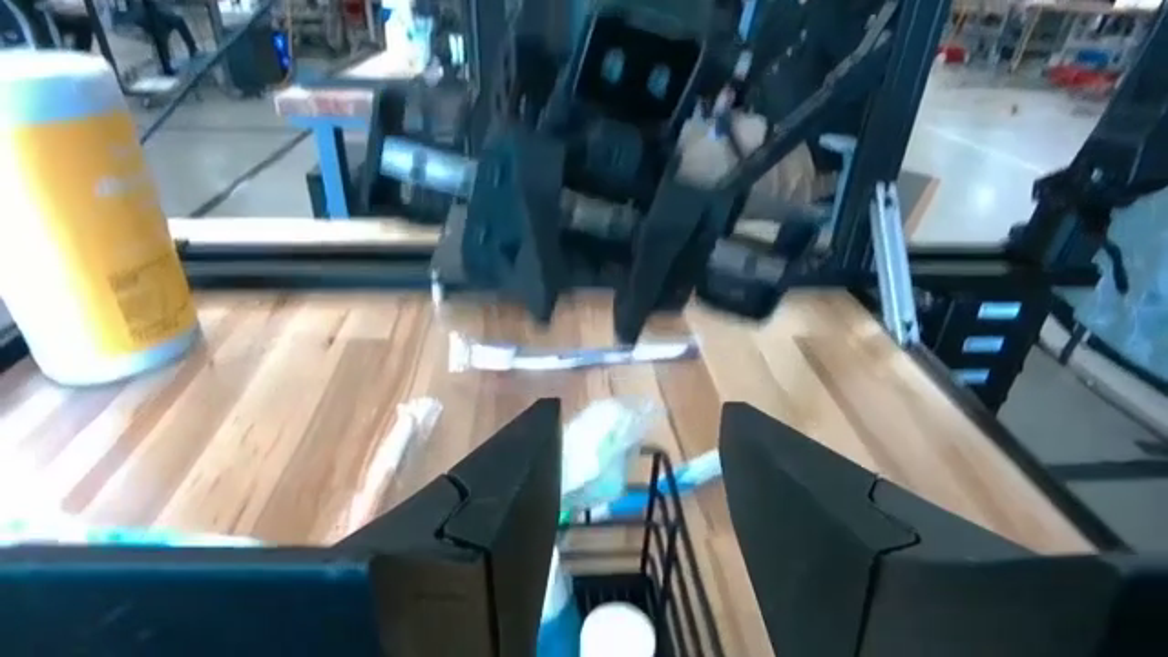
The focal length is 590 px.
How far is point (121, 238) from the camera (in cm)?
40.8
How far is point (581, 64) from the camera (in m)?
0.23
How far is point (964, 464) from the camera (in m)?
0.40
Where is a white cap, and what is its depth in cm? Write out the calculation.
Position in the image: (614, 621)
Opposite edges: (583, 629), (654, 629)
Size in pixels = 654 - 583 = 71 px
Actual size ≈ 2.2 cm
Distance = focal length * actual size / size in pixels = 590 * 2.2 / 71 = 18.3 cm
